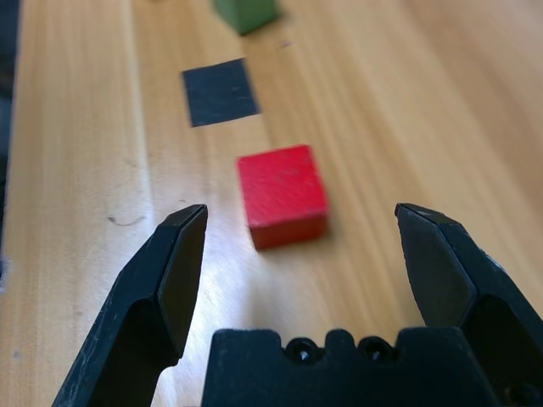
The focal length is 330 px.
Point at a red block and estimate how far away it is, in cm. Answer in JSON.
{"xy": [282, 194], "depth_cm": 16.0}
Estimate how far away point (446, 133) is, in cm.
21.8
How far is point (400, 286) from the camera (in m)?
0.18
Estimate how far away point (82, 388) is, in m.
0.06
